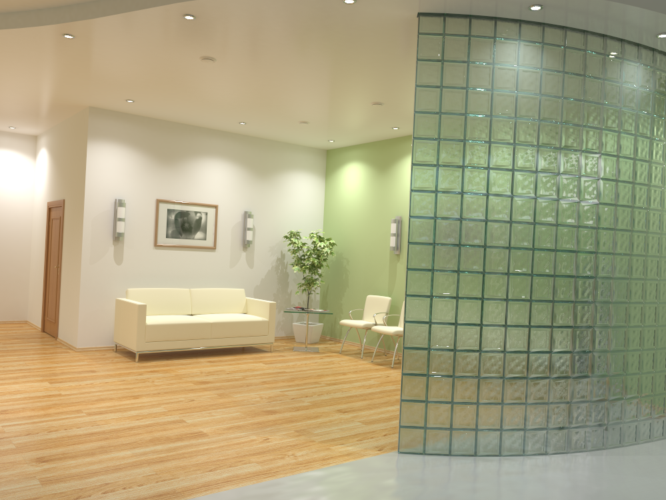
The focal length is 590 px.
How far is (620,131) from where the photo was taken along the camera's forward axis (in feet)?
15.9

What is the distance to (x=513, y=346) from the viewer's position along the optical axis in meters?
4.55

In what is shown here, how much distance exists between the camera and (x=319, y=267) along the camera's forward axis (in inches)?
389

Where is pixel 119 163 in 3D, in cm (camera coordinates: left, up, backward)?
(301, 122, -833)

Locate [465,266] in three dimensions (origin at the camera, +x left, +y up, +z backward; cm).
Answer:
(-101, -12, -450)

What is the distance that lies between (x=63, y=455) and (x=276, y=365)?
3839 mm

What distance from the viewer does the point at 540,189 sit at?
4.59 metres

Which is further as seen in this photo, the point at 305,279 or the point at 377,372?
the point at 305,279

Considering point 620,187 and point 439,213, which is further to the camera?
point 620,187

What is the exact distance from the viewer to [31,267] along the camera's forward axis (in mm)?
10504

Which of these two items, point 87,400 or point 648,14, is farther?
point 87,400

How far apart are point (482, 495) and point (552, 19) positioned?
347cm

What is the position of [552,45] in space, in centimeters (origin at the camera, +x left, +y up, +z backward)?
(-171, 160, -461)

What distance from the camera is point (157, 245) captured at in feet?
28.4

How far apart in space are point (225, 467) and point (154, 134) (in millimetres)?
5909

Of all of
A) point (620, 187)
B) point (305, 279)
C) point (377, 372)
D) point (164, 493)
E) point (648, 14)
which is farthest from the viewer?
point (305, 279)

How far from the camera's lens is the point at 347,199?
1009 centimetres

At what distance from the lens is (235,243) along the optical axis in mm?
9495

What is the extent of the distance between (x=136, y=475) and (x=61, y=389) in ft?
8.49

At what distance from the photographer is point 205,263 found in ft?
30.1

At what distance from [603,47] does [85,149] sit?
6.53 meters

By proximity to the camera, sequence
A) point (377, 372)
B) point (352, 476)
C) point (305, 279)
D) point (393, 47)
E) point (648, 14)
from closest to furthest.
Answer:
point (352, 476)
point (648, 14)
point (393, 47)
point (377, 372)
point (305, 279)

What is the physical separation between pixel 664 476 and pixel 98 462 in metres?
4.00
